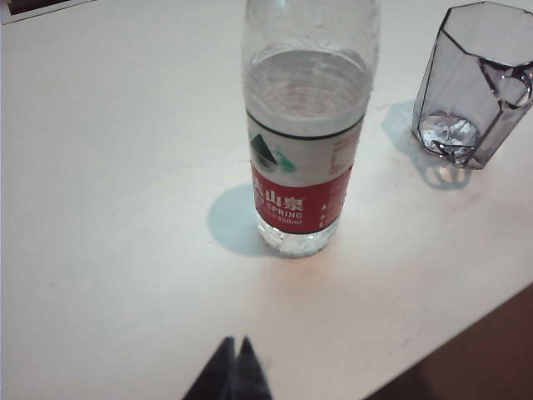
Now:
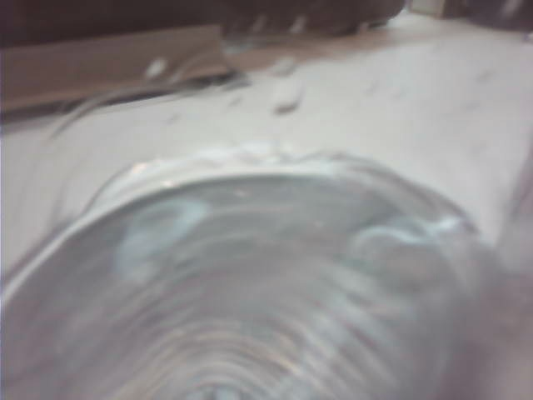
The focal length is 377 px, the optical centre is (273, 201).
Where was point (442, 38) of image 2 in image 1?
out of view
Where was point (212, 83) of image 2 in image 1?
out of view
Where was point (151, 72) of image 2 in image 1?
out of view
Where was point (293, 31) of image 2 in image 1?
out of view
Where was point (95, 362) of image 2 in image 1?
on the gripper
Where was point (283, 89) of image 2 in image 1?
out of view
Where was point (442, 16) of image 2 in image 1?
out of view
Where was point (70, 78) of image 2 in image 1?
out of view
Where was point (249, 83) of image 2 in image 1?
out of view
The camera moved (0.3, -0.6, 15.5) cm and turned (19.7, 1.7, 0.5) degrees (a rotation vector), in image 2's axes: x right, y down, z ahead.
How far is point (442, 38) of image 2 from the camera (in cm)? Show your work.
In image 1: out of view, so can't triangulate
Depth by eye ~ 73.9 cm
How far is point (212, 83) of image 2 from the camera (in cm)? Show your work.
In image 1: out of view, so can't triangulate
Depth by eye ~ 52.3 cm
